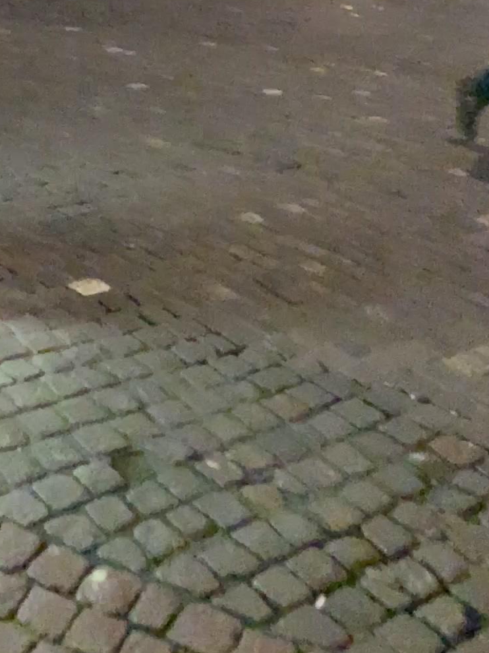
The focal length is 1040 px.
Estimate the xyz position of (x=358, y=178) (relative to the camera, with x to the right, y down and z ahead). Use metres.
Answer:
(0.45, -0.59, 4.20)

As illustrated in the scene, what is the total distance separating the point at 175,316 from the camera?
2875 millimetres

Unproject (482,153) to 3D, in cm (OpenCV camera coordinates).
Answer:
(104, -76, 470)

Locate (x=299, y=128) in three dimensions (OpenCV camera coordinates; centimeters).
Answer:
(24, -88, 473)

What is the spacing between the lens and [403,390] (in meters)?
2.66

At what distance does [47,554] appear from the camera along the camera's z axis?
189 centimetres

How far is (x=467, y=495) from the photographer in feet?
7.50

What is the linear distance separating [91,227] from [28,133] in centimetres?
105

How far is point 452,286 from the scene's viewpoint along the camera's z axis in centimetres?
330

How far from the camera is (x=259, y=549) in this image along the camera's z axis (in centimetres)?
200

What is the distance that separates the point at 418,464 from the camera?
7.75ft

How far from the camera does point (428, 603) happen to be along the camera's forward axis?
1.94m

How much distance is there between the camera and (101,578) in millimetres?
1850

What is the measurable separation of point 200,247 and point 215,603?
66.6 inches
